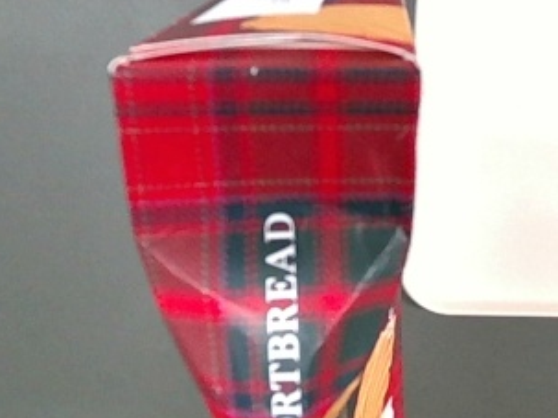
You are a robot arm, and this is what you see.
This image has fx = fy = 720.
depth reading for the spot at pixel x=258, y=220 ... 10.5 centimetres
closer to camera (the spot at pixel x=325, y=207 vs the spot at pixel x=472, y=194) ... the spot at pixel x=325, y=207
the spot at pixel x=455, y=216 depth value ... 45.4 centimetres
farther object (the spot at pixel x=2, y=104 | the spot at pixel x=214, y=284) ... the spot at pixel x=2, y=104
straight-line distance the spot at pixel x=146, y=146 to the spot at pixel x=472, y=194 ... 37.2 centimetres
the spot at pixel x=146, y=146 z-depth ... 10.5 centimetres
